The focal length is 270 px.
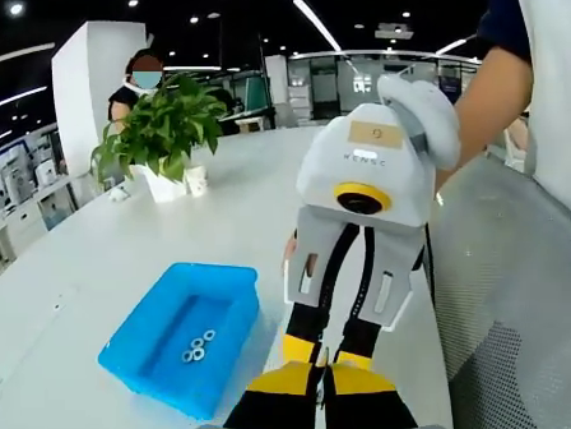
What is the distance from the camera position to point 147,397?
196 millimetres

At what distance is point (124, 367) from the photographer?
0.679 ft

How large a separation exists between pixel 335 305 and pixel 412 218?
18.9cm

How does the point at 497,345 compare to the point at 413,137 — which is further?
the point at 497,345

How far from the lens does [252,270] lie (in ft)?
0.934

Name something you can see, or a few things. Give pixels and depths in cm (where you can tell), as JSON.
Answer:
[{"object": "potted plant", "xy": [162, 127], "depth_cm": 56.3}, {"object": "mesh chair", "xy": [543, 358]}, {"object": "container", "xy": [162, 376], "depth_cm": 21.9}]

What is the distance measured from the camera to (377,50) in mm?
4506

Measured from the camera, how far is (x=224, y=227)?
512 millimetres

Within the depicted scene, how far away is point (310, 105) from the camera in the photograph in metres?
5.251

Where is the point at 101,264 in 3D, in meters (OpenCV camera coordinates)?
(-0.381, 0.089, 0.451)

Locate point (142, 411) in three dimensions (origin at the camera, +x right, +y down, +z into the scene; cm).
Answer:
(-14.8, 18.1, 18.1)

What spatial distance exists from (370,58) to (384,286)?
5.723 metres

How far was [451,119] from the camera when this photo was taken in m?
0.108

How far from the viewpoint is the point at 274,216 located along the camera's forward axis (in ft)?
1.722

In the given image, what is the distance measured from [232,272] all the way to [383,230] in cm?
18.8

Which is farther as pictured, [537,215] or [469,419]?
[537,215]

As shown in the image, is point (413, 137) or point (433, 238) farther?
point (433, 238)

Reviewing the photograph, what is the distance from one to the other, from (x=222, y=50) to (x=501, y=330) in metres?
1.834
